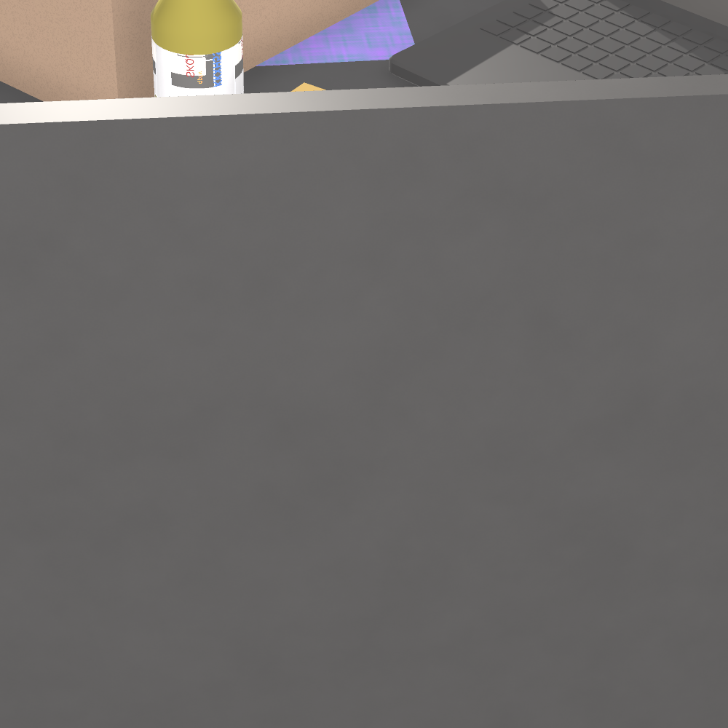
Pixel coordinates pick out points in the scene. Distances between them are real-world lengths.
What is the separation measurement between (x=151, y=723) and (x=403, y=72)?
0.494 meters

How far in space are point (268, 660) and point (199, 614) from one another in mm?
58

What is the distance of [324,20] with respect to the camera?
1.393m

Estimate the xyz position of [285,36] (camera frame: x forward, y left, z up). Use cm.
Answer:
(136.4, 5.7, 23.8)

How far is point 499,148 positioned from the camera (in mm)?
919

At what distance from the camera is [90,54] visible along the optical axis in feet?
4.083

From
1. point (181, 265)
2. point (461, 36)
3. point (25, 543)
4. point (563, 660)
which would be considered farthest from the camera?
point (461, 36)

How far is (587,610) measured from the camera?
1122 mm

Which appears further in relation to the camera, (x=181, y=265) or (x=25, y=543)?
(x=25, y=543)

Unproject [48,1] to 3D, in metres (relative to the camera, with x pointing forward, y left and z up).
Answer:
(1.247, 0.210, 0.241)

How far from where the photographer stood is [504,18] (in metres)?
1.390

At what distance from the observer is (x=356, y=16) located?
55.74 inches

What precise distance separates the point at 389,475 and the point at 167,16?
13.68 inches

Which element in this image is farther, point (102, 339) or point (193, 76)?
point (193, 76)

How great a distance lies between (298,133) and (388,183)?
5.4cm

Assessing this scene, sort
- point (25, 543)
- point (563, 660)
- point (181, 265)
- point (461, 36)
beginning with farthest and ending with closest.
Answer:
point (461, 36) → point (563, 660) → point (25, 543) → point (181, 265)

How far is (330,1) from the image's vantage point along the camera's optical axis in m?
1.389

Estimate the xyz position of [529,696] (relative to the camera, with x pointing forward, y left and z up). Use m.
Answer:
(1.162, -0.103, -0.206)

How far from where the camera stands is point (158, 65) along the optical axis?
1.209m

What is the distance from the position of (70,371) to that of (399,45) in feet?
1.662

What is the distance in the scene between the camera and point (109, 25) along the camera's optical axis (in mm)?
1217

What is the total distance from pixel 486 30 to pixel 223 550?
1.642 feet
